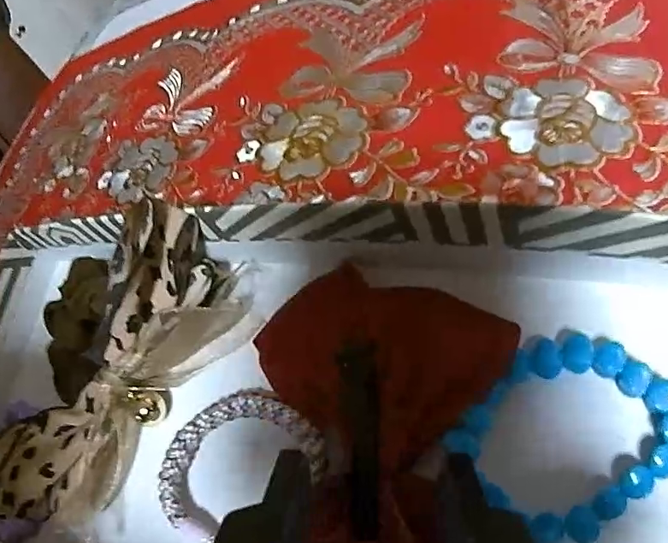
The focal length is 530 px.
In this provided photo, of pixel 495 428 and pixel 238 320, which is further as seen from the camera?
pixel 238 320

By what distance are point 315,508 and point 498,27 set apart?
0.708 ft

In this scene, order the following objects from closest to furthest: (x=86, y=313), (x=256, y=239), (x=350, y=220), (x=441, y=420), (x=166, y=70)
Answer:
(x=441, y=420) → (x=350, y=220) → (x=256, y=239) → (x=86, y=313) → (x=166, y=70)

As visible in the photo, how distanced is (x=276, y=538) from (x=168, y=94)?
28.9 centimetres

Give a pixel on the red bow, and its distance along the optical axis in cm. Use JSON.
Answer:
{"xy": [393, 424], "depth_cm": 13.4}

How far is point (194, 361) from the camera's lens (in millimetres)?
193

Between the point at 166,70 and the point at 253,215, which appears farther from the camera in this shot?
the point at 166,70

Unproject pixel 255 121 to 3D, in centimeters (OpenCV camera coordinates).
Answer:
(-4.0, -7.5, 25.3)

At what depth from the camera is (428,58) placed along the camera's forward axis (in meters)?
0.23

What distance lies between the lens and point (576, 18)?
203 mm

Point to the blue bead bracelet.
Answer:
[598, 433]

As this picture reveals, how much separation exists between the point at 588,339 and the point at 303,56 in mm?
207

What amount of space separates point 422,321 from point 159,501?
0.384 ft

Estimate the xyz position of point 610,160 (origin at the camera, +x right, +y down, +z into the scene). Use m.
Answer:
(0.097, -0.042, 0.165)

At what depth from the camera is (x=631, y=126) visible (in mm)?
167

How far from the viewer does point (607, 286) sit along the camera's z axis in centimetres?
14.1

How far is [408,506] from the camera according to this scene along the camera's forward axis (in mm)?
124

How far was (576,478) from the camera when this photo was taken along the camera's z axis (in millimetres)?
122

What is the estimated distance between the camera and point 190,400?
186 mm
